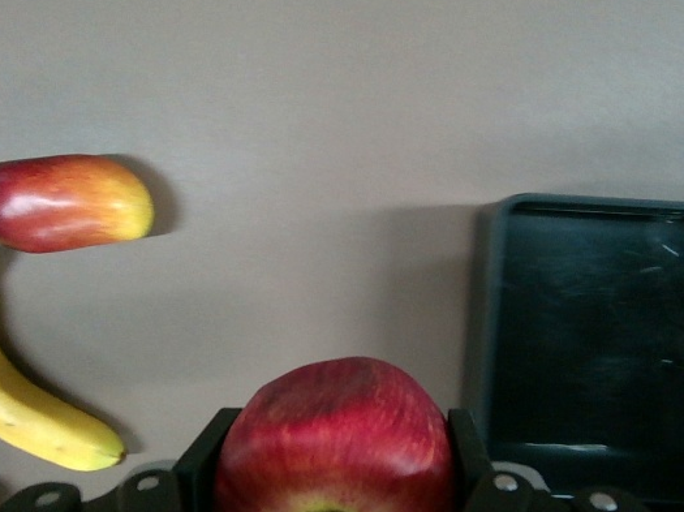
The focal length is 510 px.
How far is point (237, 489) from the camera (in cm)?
12.1
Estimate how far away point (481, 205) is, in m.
0.376
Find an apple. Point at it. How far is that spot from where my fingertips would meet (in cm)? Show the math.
Where the fingertips would meet: pixel (343, 448), depth ≈ 16.4 cm
Apple: pixel (335, 473), depth ≈ 11.7 cm
Forward = object depth − fingertip depth = 11.7 − 16.4 = -4.7 cm
Right of the fingertips ≈ 0.1 cm
Down from the fingertips ≈ -1.2 cm
Distance = √(forward² + right² + down²) = √((-4.7)² + 0.1² + (-1.2)²) = 4.9 cm
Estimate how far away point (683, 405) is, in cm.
40.5
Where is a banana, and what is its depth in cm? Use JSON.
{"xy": [16, 411], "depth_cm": 36.7}
